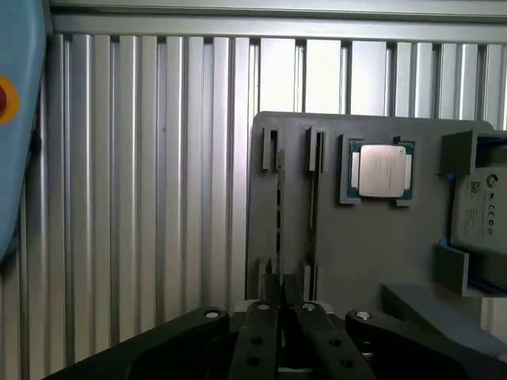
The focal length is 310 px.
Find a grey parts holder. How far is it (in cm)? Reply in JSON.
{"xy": [370, 243], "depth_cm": 26.7}
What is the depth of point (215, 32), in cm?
26.6
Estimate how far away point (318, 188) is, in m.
0.246
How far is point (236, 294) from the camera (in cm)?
27.2
